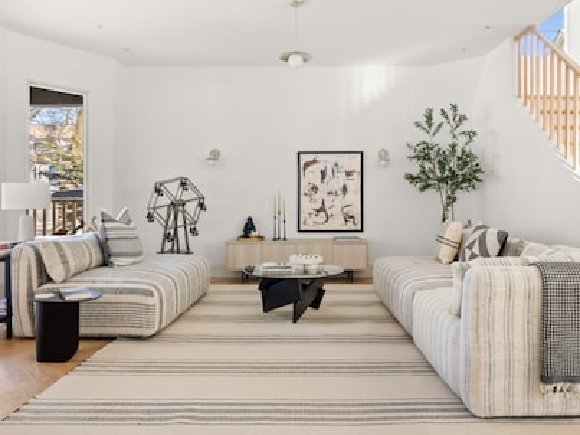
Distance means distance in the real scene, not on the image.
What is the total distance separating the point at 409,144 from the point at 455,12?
2315 mm

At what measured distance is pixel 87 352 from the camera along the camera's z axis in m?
3.89

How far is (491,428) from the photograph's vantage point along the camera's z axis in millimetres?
2520

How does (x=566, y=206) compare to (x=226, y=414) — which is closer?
(x=226, y=414)

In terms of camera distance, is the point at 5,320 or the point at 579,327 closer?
the point at 579,327

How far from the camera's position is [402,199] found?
7527 millimetres

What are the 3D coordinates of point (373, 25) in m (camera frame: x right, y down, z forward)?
(0.86, -1.97, 5.71)

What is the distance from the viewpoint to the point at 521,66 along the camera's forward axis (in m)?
5.98

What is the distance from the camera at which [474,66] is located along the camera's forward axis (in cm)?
723

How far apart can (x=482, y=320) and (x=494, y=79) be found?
191 inches

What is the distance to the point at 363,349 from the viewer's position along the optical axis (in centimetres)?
386

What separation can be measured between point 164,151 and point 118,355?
4293 millimetres

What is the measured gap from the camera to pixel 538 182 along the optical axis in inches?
217

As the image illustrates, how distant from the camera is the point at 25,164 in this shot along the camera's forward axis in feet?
20.5

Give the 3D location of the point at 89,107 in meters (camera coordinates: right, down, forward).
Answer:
(-2.44, -1.35, 6.99)

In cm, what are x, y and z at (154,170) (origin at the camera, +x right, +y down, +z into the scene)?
(-180, -63, 762)

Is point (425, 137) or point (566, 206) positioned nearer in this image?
point (566, 206)

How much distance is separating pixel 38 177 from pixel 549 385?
5792mm

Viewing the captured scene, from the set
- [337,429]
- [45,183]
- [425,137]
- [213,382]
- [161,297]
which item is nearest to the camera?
[337,429]

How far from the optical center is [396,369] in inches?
134

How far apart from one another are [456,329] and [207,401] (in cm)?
130

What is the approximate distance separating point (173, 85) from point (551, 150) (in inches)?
190

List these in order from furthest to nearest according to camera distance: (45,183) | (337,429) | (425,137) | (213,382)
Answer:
(425,137), (45,183), (213,382), (337,429)
